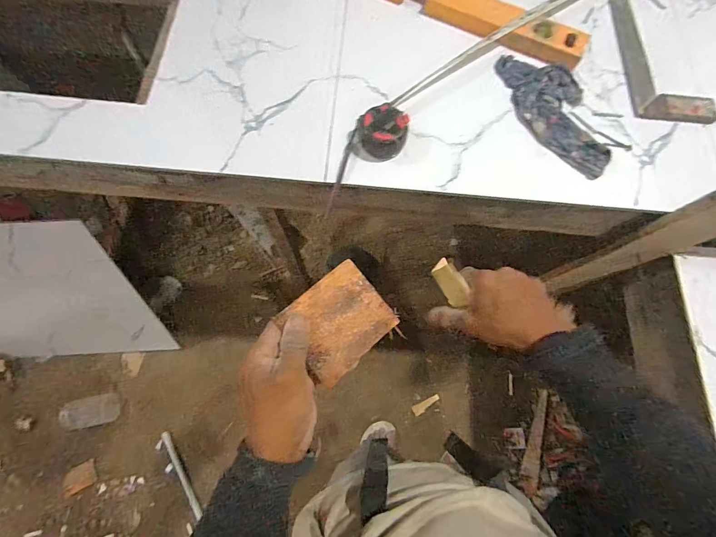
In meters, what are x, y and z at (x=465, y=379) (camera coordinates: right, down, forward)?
(0.377, 0.390, 1.261)

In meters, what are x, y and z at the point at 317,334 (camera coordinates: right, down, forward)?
(-0.039, 0.064, 0.351)

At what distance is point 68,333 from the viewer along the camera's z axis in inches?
48.79

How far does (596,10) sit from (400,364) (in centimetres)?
108.5

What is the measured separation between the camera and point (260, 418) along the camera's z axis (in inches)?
11.84

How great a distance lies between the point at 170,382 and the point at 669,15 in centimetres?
166.3

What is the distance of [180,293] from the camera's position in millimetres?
1313

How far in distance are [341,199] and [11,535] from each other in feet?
4.859

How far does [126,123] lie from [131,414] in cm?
110.5

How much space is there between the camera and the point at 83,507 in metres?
1.126

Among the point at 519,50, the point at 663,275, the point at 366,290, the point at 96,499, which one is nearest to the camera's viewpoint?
the point at 366,290

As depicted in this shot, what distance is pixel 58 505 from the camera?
110.7cm

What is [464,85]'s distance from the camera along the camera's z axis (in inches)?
23.00

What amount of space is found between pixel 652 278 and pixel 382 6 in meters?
0.700

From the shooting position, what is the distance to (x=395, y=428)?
1247 mm

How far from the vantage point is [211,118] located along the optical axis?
1.799 feet

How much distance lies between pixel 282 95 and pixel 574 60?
0.479 m

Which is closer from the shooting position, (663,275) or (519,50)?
(519,50)

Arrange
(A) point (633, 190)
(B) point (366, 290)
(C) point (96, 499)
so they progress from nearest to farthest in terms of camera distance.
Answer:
(B) point (366, 290), (A) point (633, 190), (C) point (96, 499)

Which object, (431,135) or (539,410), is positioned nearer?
(431,135)

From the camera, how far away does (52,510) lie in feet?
3.615

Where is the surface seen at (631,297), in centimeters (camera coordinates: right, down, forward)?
(55.7, 5.9, 73.3)
